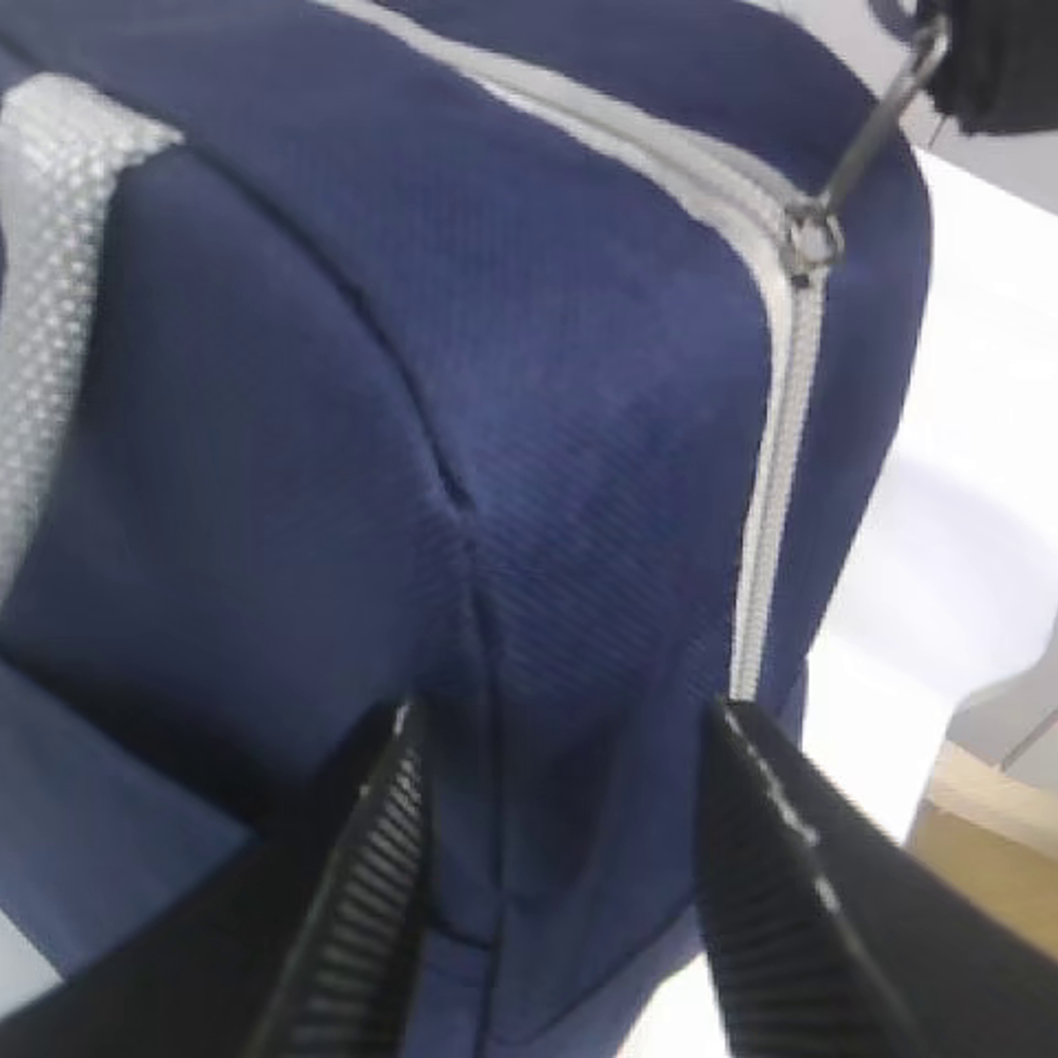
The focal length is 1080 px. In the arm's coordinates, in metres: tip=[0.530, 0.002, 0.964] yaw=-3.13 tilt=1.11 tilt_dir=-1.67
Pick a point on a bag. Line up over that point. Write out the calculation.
Bag: pixel (505, 331)
Where the gripper would land: (571, 813)
Error right in the image ≈ -0.018 m
Error up in the image ≈ 0.027 m
Image right, in the arm's axes = (cos(yaw), sin(yaw)) = (cos(-3.13), sin(-3.13)) = (-1.000, -0.012)
Image up, in the arm's axes = (-sin(yaw), cos(yaw)) = (0.012, -1.000)
Move = error right · image right + error up · image up = -0.018 · (-1.000, -0.012) + 0.027 · (0.012, -1.000) = (0.018, -0.027) m
Target = tip + move = (0.530, 0.002) + (0.018, -0.027) = (0.548, -0.025) m
Distance to move = √(0.018² + (-0.027)²) = 0.032 m
Already lined up (within 0.02 m)? 0.032 ≥ 0.02, so no
